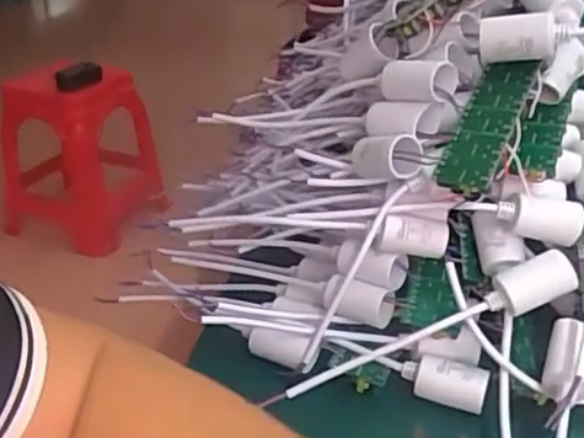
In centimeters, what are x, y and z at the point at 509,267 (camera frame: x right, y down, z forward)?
(13.8, 3.1, 45.1)

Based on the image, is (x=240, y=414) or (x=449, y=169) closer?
(x=240, y=414)

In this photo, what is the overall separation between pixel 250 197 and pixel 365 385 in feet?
0.636

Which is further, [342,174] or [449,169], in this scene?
[342,174]

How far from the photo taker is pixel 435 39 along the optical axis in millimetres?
477

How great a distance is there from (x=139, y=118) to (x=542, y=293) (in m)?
1.816

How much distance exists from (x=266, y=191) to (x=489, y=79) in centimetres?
19.9

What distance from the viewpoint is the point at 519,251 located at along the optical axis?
472 mm

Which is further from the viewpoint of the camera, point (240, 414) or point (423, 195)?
point (423, 195)

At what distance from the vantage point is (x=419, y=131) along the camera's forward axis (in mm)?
468

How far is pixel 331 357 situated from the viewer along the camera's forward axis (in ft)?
1.600

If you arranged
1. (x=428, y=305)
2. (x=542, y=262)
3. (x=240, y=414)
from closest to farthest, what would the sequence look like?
(x=240, y=414), (x=542, y=262), (x=428, y=305)

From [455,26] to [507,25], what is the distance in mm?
42

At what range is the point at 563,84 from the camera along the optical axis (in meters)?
0.480

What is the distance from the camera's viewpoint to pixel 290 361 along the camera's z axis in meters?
0.476

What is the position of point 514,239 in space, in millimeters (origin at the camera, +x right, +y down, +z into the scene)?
(147, 13, 469)

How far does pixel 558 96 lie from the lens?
47.7 centimetres

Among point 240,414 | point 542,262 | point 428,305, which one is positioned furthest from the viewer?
point 428,305

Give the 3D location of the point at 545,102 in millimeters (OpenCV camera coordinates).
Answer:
(171, -78, 481)

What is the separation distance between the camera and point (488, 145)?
43.7 cm

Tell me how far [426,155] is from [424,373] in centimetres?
14.0

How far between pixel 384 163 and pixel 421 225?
4.9cm

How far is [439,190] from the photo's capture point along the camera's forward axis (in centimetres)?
45.2
